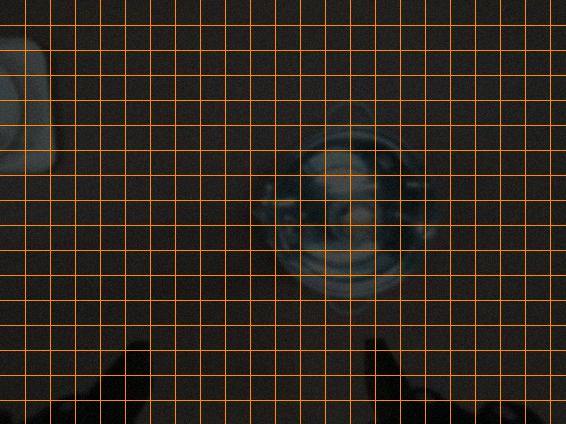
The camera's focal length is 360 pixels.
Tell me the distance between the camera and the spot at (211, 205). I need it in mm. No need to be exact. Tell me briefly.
It's 636 millimetres away.
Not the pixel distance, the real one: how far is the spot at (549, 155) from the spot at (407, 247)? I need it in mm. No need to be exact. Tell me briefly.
Close to 310 millimetres.
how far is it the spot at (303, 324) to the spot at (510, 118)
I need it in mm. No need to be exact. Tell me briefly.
It comes to 506 millimetres.
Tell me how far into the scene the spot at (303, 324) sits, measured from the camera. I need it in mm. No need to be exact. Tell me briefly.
I'd say 663 millimetres.
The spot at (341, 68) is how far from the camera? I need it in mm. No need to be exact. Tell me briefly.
Approximately 601 millimetres.
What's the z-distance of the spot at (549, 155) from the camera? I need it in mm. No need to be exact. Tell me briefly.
It's about 615 millimetres away.
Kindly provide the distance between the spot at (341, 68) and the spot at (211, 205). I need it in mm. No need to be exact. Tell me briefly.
I get 320 millimetres.
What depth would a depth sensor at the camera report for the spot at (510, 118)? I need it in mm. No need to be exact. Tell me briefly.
Approximately 608 millimetres.
